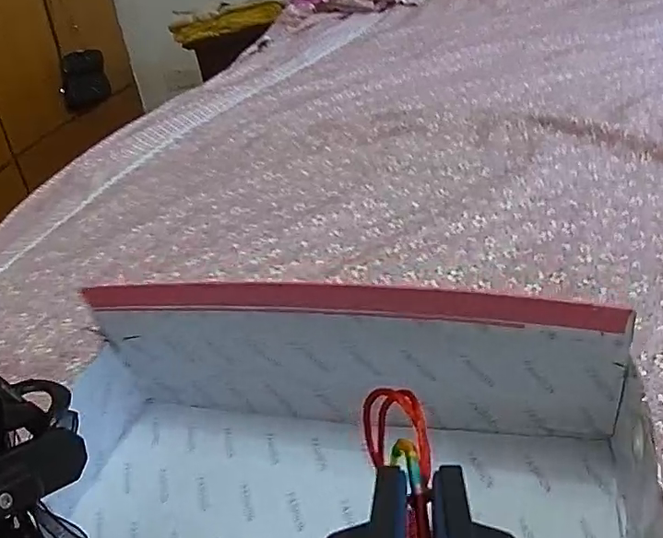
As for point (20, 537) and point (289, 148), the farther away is point (289, 148).
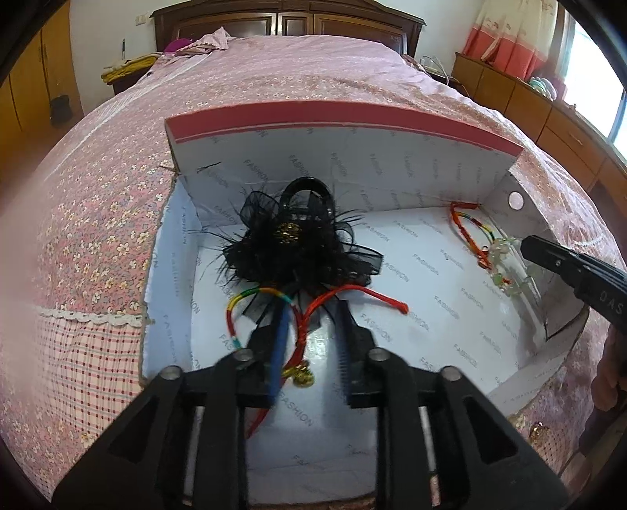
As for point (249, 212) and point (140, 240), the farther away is point (140, 240).
